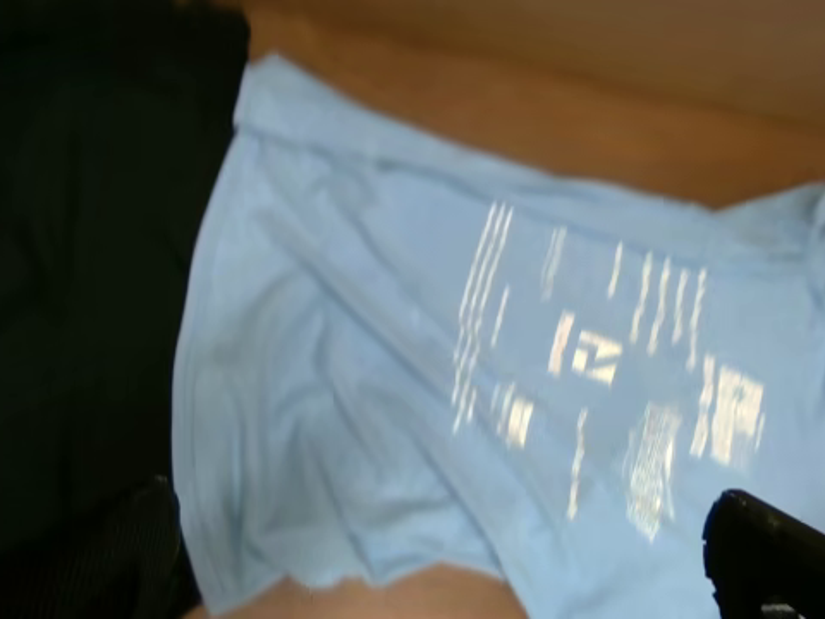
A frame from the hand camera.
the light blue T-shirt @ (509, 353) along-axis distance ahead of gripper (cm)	36.9
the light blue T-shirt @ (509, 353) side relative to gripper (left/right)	right
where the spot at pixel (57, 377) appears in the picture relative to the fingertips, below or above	above
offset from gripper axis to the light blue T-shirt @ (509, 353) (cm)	5.8 to the right, 18.6 down
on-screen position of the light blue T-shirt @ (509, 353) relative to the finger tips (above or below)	above
